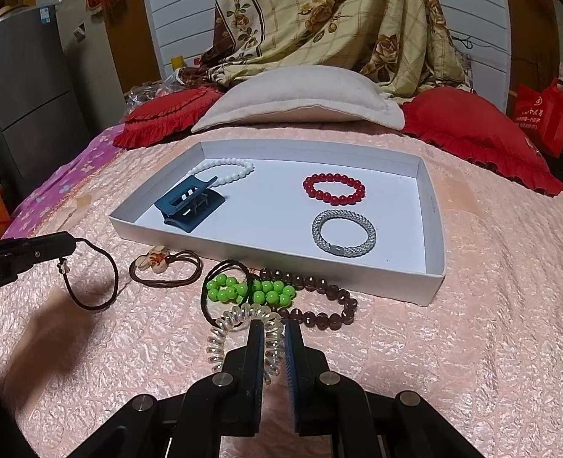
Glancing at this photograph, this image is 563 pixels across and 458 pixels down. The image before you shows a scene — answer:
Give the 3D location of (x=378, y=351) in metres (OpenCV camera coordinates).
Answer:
(0.064, 0.078, 0.147)

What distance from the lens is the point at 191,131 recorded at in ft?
1.82

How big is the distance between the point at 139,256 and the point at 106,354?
109 mm

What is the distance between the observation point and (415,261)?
0.669 feet

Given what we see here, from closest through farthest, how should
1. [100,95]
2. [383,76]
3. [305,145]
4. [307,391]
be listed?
[307,391] < [305,145] < [383,76] < [100,95]

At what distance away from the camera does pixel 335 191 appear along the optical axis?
0.957 feet

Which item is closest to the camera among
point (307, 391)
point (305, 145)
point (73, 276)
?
point (307, 391)

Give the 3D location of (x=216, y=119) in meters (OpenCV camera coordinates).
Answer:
(-0.133, -0.237, 0.507)

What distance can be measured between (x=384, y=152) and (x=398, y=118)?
14.6 centimetres

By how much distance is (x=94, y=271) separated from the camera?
0.23 m

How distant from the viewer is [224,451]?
104mm

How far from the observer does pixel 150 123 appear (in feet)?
1.75

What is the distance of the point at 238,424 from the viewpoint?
5.5cm

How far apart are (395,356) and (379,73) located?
3.374 feet

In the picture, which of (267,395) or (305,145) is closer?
(267,395)

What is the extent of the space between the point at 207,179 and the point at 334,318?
0.27 metres

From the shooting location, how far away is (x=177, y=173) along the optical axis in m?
0.36

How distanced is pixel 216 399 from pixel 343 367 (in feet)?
0.35

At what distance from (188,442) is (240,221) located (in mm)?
231

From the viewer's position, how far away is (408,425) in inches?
1.88

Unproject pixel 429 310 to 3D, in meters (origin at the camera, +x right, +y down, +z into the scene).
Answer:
(0.113, 0.057, 0.166)

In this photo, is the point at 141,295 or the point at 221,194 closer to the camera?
the point at 141,295

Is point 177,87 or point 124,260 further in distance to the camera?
point 177,87
